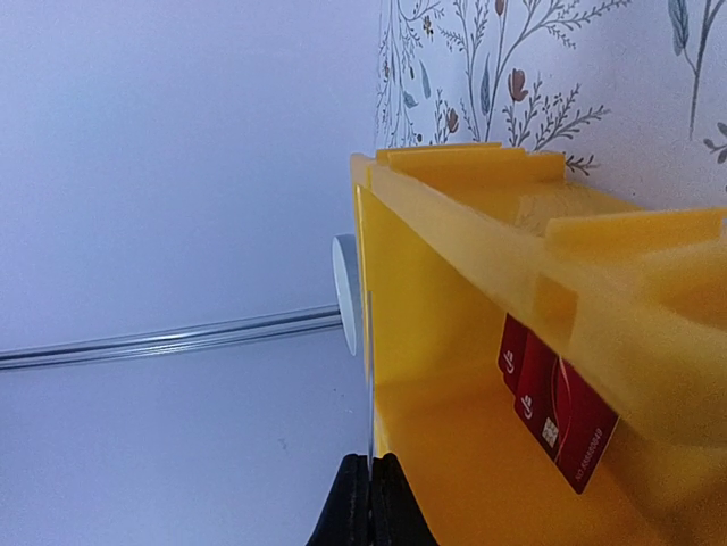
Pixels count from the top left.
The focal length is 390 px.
Depth of the point at <499, 31> from the viewer? A rough figure will do.
=> It's 6 in away.
Depth of the point at <182, 225> from the viewer? A rough figure will do.
=> Close to 18 in.
Estimate how far from the lens the point at <628, 96> is. A rough figure will do.
=> That's 4 in.
Give the depth of the point at <651, 84> relative to the camera. A rough figure will do.
=> The camera is 3 in from the point at <651, 84>.
What's the extra depth of the point at <194, 469> beyond the point at <565, 36>? A rough figure will do.
=> That's about 15 in.
